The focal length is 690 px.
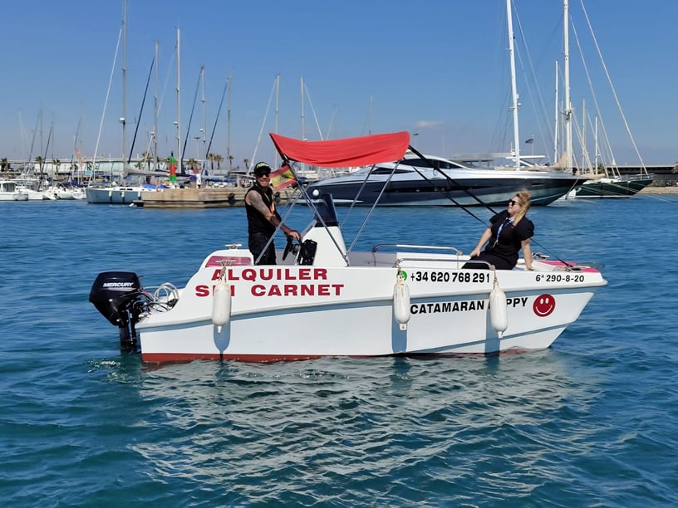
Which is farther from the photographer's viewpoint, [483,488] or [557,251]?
[557,251]

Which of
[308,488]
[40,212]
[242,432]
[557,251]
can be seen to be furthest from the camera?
[40,212]

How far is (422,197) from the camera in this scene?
152 feet

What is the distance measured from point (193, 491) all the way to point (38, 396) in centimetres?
284

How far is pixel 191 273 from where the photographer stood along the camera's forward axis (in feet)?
52.5

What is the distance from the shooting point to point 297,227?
104ft

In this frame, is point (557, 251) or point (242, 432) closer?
point (242, 432)

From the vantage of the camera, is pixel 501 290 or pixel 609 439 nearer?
pixel 609 439

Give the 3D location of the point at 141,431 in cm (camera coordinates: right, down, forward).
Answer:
(-173, 156, 609)

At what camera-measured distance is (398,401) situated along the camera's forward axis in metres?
6.77

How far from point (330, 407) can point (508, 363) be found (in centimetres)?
241

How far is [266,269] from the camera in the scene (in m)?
7.43

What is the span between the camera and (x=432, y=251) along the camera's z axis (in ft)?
61.5

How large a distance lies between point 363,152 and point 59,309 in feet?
22.0

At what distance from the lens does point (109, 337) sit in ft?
31.2

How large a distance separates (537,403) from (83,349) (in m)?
5.57

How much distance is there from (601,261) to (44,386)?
14464 mm

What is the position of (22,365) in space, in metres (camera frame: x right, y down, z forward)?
(-3.70, 1.31, 8.11)

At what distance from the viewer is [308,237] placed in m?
7.90

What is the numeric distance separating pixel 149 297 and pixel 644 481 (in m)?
5.51

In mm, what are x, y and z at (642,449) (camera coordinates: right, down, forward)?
(2491, 1605, 5695)

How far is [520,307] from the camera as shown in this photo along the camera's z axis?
26.0ft

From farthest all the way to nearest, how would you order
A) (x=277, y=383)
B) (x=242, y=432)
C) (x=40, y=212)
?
(x=40, y=212) > (x=277, y=383) > (x=242, y=432)
